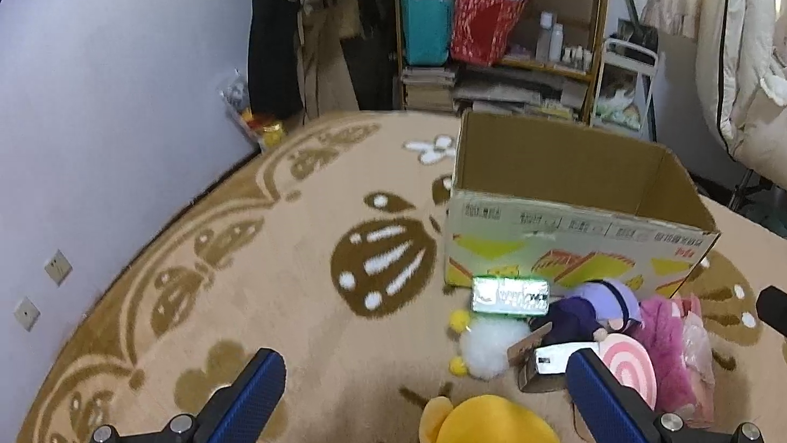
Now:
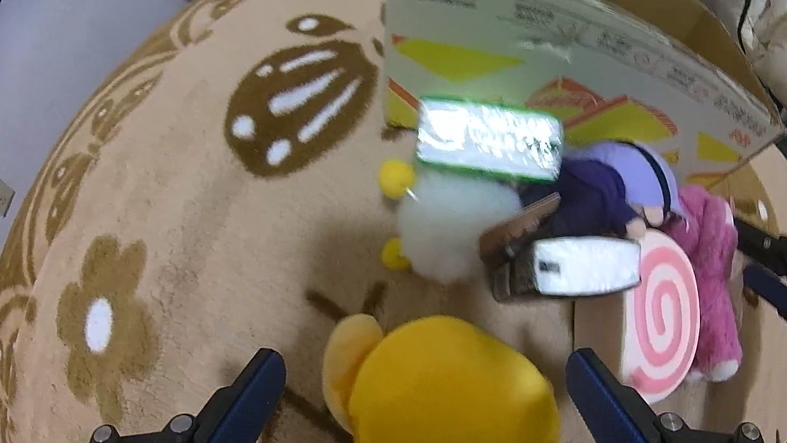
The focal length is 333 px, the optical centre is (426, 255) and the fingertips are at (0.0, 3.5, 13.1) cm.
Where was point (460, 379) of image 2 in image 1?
[500, 424]
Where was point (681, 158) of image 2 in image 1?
[645, 279]
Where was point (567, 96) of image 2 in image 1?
[557, 259]
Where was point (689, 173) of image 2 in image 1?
[656, 286]
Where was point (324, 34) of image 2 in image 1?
[394, 211]
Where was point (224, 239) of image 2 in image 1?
[339, 354]
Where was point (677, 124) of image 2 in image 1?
[633, 259]
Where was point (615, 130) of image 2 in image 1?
[590, 273]
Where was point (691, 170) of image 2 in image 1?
[656, 284]
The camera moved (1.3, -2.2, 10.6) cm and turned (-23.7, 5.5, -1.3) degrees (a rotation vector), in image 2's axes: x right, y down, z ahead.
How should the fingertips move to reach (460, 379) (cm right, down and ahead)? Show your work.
Same point in image 1: (500, 424)
Lens distortion: too large to triangulate
Estimated depth ≈ 11.5 cm
Right of the camera ≈ 1.3 cm
Down from the camera ≈ 4.5 cm
From the fingertips = (right, down, depth) - fingertips = (1.3, 4.5, 11.5) - (0.0, 3.5, 13.1) = (1.3, 1.0, -1.6) cm
Between the fingers? yes
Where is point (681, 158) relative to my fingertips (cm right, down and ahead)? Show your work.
Same point in image 1: (645, 279)
Lens distortion: too large to triangulate
Estimated depth ≈ 16.6 cm
Right of the camera ≈ 17.0 cm
Down from the camera ≈ -6.4 cm
From the fingertips = (right, down, depth) - fingertips = (17.0, -6.4, 16.6) - (0.0, 3.5, 13.1) = (17.0, -9.9, 3.5) cm
Between the fingers? no
